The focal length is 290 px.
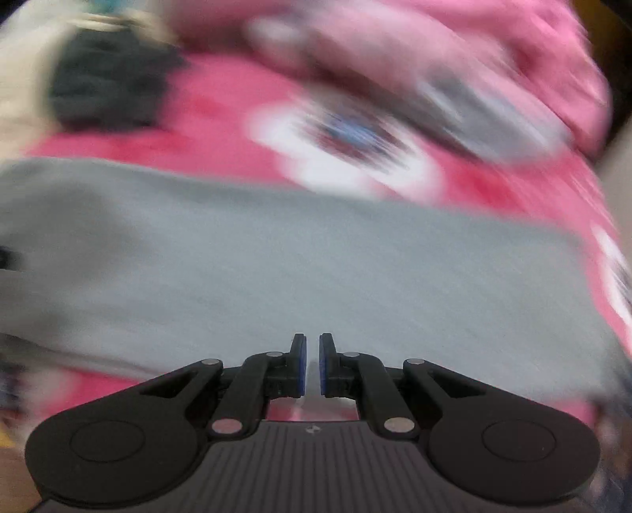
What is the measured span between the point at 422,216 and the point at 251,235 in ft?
0.516

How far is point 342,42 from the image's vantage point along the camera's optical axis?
0.935 feet

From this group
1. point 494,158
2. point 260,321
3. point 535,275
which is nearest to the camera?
point 260,321

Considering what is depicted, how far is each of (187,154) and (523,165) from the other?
1.737ft

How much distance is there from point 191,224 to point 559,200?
1.840 feet

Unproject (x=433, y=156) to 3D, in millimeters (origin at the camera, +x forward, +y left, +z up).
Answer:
(359, -159, 160)

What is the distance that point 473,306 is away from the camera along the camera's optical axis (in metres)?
0.216

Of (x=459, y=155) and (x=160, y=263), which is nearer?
(x=160, y=263)

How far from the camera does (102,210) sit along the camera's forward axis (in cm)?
23.0

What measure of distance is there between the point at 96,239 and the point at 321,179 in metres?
0.244

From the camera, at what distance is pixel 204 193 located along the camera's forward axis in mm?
245

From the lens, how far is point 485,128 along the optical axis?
348 mm

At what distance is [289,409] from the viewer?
0.187 metres

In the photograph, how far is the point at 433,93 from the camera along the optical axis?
12.72 inches

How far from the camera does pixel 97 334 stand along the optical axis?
0.191 meters

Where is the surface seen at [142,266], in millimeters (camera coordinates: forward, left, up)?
(219, 150, 5)

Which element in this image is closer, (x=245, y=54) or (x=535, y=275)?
(x=535, y=275)

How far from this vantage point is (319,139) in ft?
1.134

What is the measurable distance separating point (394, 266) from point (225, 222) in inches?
5.75

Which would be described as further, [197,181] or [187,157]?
[187,157]

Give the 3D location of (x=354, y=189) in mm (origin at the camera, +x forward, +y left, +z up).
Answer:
(312, -41, 92)

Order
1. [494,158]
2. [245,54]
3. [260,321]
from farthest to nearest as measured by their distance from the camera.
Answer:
[245,54] > [494,158] > [260,321]

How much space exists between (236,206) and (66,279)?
18.4 cm
